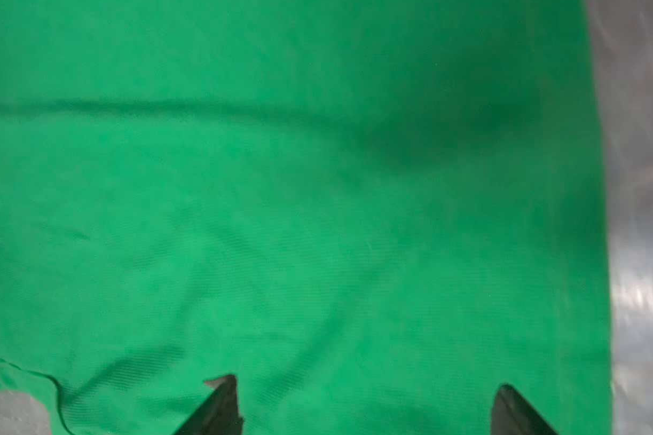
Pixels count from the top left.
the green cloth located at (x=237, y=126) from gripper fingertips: 13 centimetres
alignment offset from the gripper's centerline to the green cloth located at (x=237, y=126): 6 centimetres to the left / 4 centimetres up
